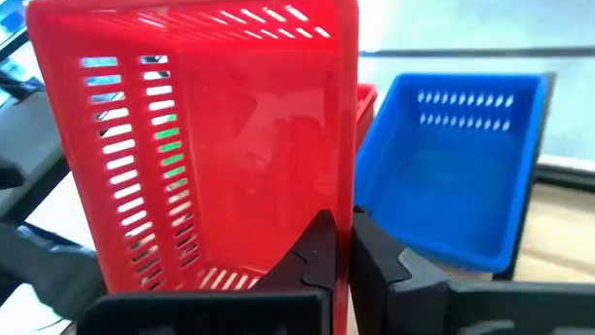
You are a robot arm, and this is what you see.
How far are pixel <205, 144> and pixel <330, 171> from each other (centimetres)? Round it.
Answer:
Around 8 centimetres
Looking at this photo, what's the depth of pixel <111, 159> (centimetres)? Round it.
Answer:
Around 15 centimetres
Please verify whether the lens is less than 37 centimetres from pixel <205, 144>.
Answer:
Yes
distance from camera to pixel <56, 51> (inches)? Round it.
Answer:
Around 5 inches
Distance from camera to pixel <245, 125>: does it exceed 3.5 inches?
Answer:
Yes
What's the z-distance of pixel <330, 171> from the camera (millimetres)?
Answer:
Around 162 millimetres
